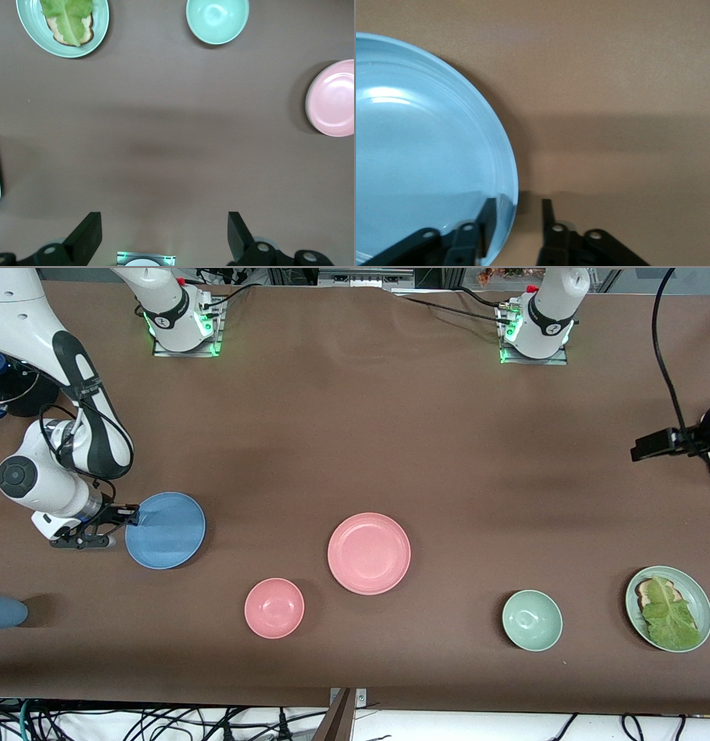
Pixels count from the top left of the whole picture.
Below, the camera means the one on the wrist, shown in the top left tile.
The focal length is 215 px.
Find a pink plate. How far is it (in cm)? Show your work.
Location: (334, 98)
Edges: (329, 66), (329, 135)
Apparent size = 135 - 66 = 69 px
True size ≈ 18.7 cm
Depth = focal length × true size / apparent size = 215 × 18.7 / 69 = 58.3 cm
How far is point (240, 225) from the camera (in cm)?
12.7
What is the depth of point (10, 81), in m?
0.539
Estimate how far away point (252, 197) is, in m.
0.662
